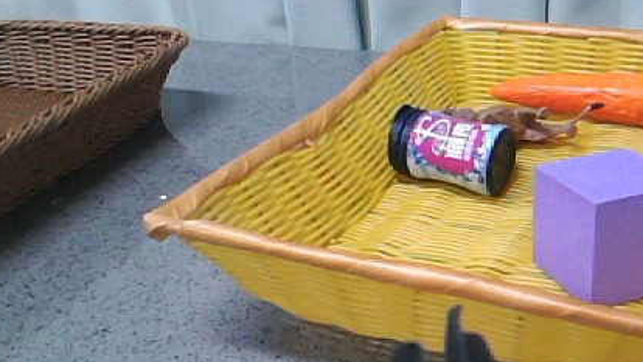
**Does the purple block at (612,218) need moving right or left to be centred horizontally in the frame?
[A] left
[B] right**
A

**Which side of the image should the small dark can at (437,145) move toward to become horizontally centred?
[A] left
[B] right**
A

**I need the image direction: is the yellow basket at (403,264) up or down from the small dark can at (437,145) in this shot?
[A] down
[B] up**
A

